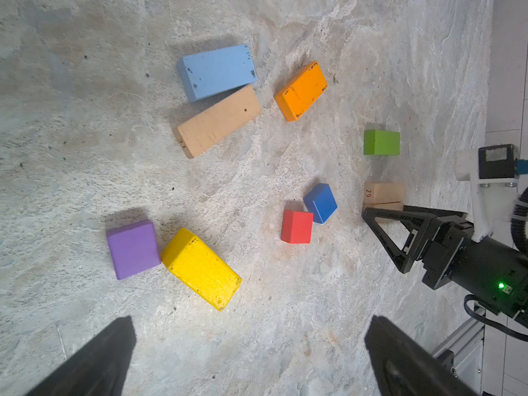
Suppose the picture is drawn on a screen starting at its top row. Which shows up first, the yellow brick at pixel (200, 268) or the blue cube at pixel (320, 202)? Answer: the blue cube
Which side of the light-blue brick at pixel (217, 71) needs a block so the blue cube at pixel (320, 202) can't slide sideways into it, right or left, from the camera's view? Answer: right
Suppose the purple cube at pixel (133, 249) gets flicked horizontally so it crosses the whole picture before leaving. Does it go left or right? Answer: right
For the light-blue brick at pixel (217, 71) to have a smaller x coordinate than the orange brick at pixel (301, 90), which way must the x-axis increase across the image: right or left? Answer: right
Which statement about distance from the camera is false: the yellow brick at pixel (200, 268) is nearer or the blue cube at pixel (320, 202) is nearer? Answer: the blue cube is nearer
